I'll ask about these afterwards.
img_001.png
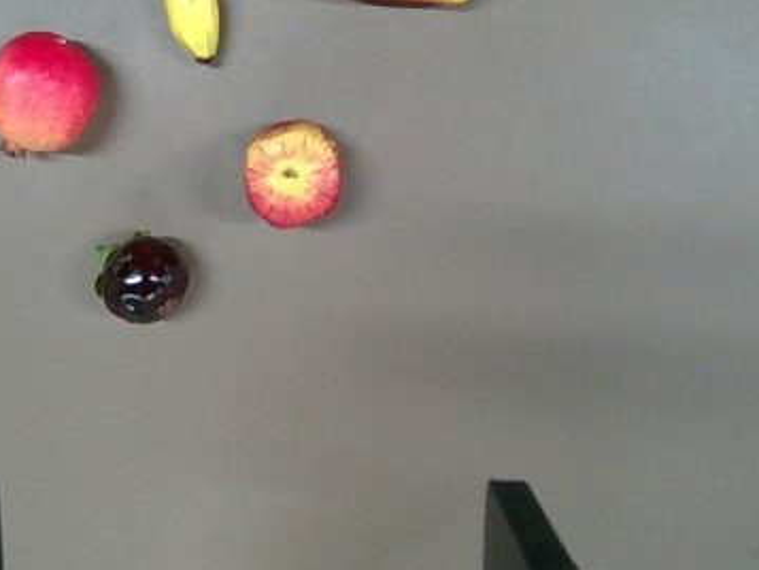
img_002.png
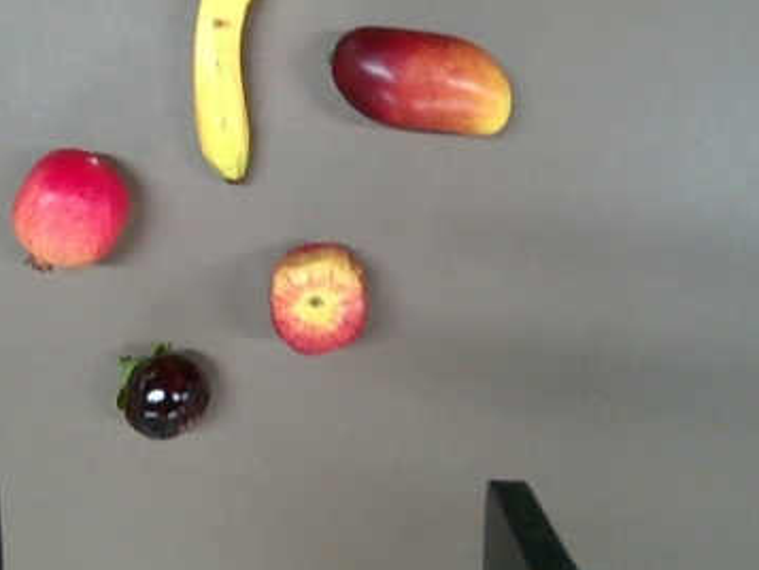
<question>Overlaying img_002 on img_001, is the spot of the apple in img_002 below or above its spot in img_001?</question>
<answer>Below</answer>
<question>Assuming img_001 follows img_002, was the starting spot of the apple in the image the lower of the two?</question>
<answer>Yes</answer>
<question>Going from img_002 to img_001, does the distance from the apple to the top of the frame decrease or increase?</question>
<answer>Decrease</answer>
